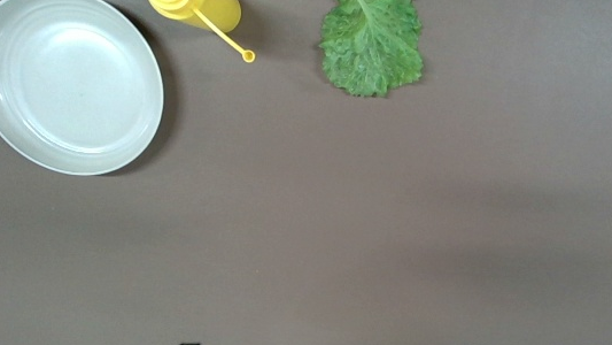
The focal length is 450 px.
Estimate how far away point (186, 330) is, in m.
0.591
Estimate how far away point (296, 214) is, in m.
0.551
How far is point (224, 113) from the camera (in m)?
0.515
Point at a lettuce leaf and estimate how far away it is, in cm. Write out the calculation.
Position in the image: (371, 31)
Edge pixels: (324, 17), (416, 13)
Apparent span = sqrt((416 - 324)**2 + (17 - 13)**2) = 92 px
Physical span ~ 10.1 cm
Depth = focal length * physical span / apparent span = 450 * 10.1 / 92 = 49.4 cm
